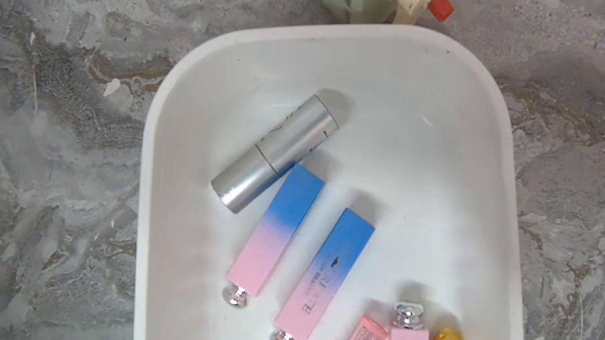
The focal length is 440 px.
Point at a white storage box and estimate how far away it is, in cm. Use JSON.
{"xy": [415, 159], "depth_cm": 25.9}
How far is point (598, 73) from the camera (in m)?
0.261
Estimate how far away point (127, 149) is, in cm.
27.4
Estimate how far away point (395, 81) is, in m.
0.235
